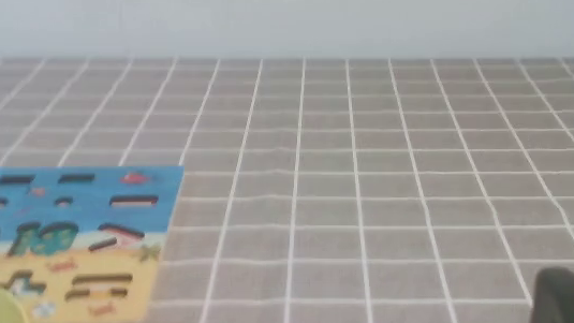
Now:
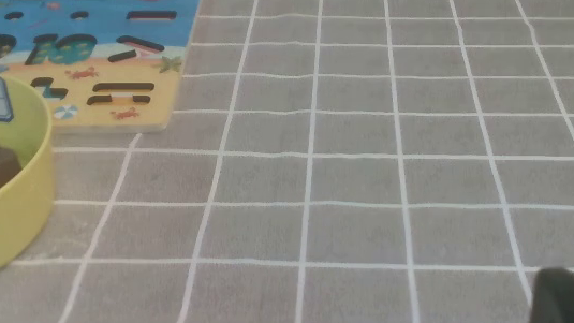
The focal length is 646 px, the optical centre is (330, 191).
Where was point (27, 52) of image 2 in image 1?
[9, 242]
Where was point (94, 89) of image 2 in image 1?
[73, 282]
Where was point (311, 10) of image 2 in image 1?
[286, 190]
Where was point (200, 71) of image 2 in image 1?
[178, 258]
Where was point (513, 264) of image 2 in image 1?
out of view
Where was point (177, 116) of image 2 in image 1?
[153, 309]
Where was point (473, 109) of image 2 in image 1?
[443, 296]
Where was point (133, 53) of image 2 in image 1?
[114, 240]
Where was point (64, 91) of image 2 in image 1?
[43, 286]
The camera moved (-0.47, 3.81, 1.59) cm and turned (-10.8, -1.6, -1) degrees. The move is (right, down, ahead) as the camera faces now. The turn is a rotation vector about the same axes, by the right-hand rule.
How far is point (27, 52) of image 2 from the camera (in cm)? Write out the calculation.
Match in image 1: (9, 242)
Lens distortion: small
With the camera's turn undone = (9, 242) rotated by (10.8, 1.6, 1) degrees = (30, 115)
Disparity in y = 115 − 52 = 63 px
Pixels from centre = 115 − 191 = -76 px
Depth = (focal length × move down − pixels from centre × move ahead) ÷ disparity = (646 × 3.81 − (-76) × 1.59) ÷ 63 = (2461.26 − (-120.84)) ÷ 63 = 2582.1 ÷ 63 = 41.0 cm
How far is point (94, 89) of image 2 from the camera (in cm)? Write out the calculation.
Match in image 1: (73, 282)
Lens distortion: small
With the camera's turn undone = (73, 282) rotated by (10.8, 1.6, 1) degrees = (95, 155)
Disparity in y = 155 − 89 = 66 px
Pixels from centre = 155 − 191 = -36 px
Depth = (focal length × move down − pixels from centre × move ahead) ÷ disparity = (646 × 3.81 − (-36) × 1.59) ÷ 66 = (2461.26 − (-57.24)) ÷ 66 = 2518.5 ÷ 66 = 38.2 cm
